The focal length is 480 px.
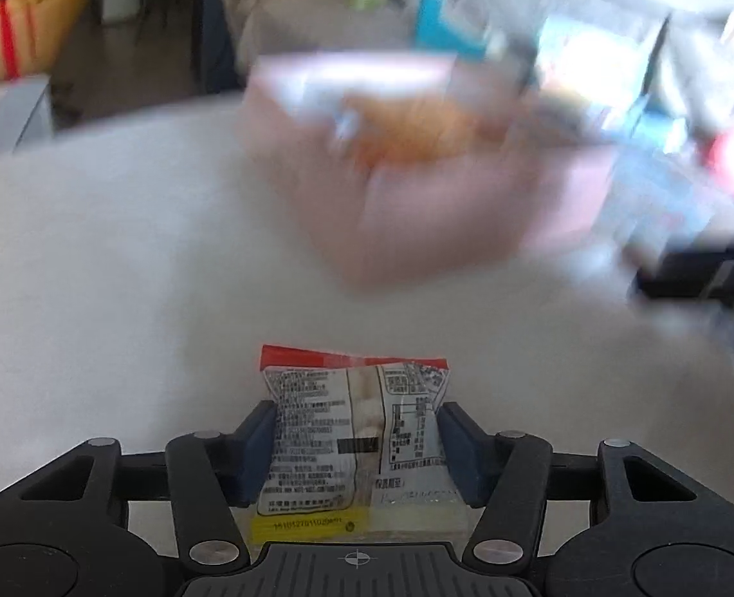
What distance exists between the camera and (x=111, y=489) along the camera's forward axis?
7.3cm

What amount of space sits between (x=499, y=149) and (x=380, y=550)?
30.7cm

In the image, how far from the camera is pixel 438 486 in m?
0.13

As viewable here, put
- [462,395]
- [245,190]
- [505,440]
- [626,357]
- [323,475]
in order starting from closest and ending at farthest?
[505,440] → [323,475] → [462,395] → [626,357] → [245,190]

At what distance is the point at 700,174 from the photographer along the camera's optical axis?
68.6cm

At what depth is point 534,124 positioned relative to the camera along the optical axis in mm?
344

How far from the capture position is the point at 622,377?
8.98 inches

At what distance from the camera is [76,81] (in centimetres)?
193.9

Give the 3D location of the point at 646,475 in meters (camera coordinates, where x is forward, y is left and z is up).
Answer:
(0.077, -0.054, -0.034)

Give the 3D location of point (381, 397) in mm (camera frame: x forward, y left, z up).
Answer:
(139, -4, -29)

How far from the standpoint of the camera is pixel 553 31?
0.92m

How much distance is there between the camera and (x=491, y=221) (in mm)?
262

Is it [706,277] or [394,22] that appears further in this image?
[394,22]

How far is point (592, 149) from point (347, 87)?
0.650ft

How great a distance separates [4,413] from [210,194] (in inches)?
7.56

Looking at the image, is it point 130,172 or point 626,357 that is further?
point 130,172

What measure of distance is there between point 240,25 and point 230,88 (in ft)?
1.13

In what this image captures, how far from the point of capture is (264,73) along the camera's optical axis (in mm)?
310

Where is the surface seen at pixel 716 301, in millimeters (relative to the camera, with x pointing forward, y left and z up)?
(211, -189, -2)

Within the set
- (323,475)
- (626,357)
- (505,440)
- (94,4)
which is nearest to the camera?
(505,440)

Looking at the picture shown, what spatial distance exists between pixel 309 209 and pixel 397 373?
155 mm

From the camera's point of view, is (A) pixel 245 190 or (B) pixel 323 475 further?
(A) pixel 245 190

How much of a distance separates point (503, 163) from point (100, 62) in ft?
9.28
